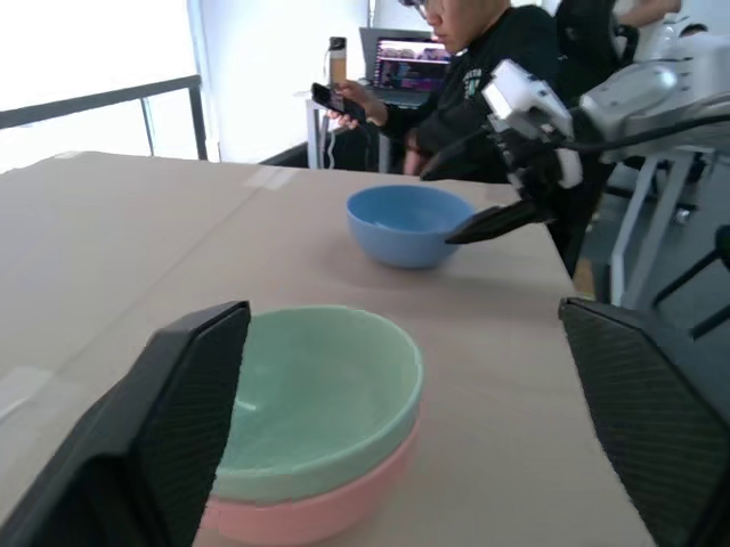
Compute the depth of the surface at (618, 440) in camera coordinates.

3.2 in

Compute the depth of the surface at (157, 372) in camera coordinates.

2.6 in

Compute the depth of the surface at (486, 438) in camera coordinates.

10.9 in

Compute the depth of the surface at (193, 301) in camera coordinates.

15.6 in

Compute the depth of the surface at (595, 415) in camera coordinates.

3.5 in

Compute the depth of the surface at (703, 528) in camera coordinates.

2.4 in

